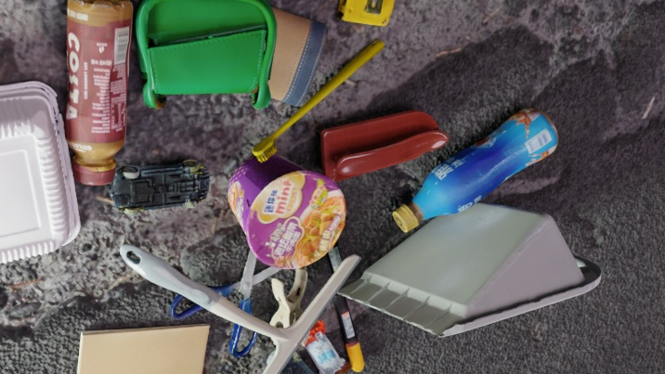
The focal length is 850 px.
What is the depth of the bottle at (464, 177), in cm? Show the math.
Edges: (397, 224), (551, 121)
Actual span across the view ≈ 22.4 cm
Span in the image = √((551 − 397)² + (224 − 121)²) = 185 px
Depth = focal length × actual span / span in the image = 850 × 22.4 / 185 = 102.9 cm
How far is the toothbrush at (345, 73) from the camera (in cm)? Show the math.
Edges: (255, 158), (384, 43)
Actual span across the view ≈ 18.3 cm
Span in the image = √((384 − 255)² + (158 − 43)²) = 173 px
Depth = focal length × actual span / span in the image = 850 × 18.3 / 173 = 89.9 cm
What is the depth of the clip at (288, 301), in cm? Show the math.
Edges: (295, 269), (294, 322)
Actual span across the view ≈ 6.3 cm
Span in the image = √((295 − 294)² + (322 − 269)²) = 53 px
Depth = focal length × actual span / span in the image = 850 × 6.3 / 53 = 101.0 cm
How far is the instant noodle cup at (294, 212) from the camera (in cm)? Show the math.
Edges: (228, 204), (346, 204)
Actual span across the view ≈ 12.5 cm
Span in the image = 346 − 228 = 118 px
Depth = focal length × actual span / span in the image = 850 × 12.5 / 118 = 90.0 cm
